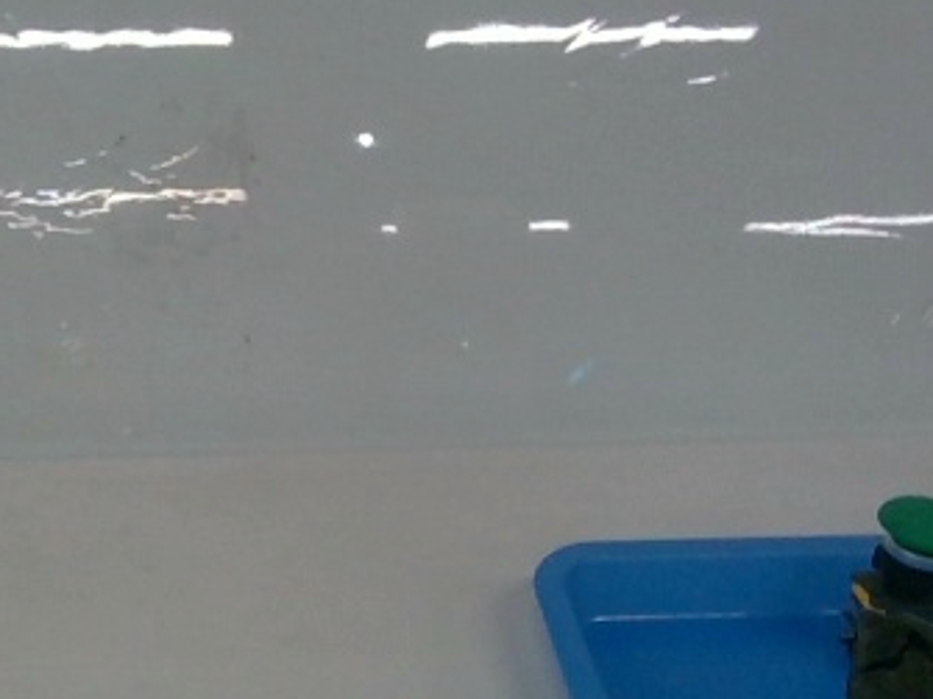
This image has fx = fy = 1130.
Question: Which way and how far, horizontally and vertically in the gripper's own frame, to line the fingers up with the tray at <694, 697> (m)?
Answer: 0.162 m to the right / 0.283 m down

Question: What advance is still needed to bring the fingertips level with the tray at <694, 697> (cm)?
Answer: around 28.1 cm

